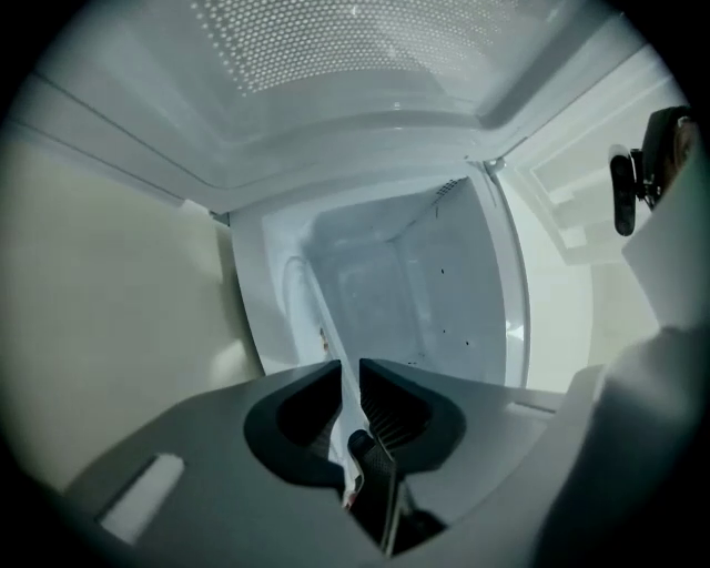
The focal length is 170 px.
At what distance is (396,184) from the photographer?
117mm

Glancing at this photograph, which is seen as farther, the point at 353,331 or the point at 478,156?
the point at 353,331

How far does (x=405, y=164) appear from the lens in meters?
0.101

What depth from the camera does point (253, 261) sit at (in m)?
0.113

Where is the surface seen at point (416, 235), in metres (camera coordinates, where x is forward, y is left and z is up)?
(0.266, -0.106, 0.077)

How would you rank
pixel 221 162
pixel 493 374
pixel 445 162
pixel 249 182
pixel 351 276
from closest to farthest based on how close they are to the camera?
pixel 221 162
pixel 249 182
pixel 445 162
pixel 493 374
pixel 351 276

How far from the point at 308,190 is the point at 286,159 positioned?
0.112 ft

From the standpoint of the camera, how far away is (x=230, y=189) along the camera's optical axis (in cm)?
8.0

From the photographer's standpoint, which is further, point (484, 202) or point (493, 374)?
point (493, 374)

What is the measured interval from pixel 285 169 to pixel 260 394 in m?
0.116

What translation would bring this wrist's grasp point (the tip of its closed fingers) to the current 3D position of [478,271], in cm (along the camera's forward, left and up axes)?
(3.7, -11.9, 6.4)

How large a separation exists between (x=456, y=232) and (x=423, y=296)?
0.563ft

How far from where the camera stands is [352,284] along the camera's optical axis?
0.361m

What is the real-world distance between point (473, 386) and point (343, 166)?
5.36 inches

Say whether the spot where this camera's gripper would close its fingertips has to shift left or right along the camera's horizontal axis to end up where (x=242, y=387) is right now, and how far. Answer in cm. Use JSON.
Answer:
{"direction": "left", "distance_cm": 6.0}

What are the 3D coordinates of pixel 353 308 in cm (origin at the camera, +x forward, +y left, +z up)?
(36.1, 0.0, -5.9)

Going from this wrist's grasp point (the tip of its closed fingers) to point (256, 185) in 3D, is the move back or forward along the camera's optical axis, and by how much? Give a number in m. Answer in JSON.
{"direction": "back", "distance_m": 0.024}

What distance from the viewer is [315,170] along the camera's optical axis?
0.297 ft

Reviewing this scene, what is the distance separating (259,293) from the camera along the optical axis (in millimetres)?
114

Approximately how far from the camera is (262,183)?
0.087 meters

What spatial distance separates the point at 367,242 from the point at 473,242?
0.211 metres

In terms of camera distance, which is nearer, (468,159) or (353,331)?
(468,159)

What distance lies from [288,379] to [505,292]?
175 millimetres

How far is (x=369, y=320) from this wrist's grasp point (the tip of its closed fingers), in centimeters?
25.7

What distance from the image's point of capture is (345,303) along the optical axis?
1.180 feet

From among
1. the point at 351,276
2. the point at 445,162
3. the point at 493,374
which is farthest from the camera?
the point at 351,276

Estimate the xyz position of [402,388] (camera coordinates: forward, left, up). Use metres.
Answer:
(0.066, -0.022, -0.048)
